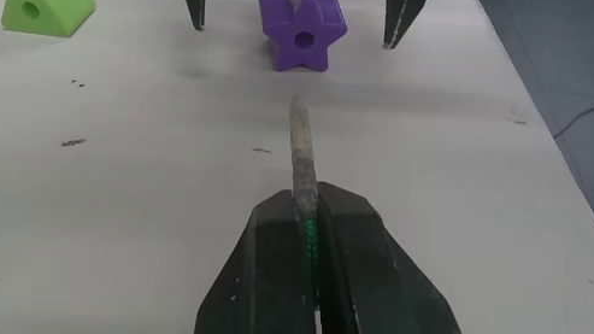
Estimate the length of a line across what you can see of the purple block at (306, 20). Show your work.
Real size ≈ 3.2 cm
Edges: (264, 34), (341, 10)
Apparent size = √((341 - 264)² + (34 - 10)²) = 81 px
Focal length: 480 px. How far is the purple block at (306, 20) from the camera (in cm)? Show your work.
Distance from the camera = focal length · real size / apparent size = 480 · 3.2 / 81 = 19.0 cm
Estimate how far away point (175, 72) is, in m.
0.189
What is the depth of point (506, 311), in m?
0.117
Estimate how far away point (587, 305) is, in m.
0.119
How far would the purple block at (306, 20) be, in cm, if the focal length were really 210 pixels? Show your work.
Distance from the camera = focal length · real size / apparent size = 210 · 3.2 / 81 = 8.3 cm
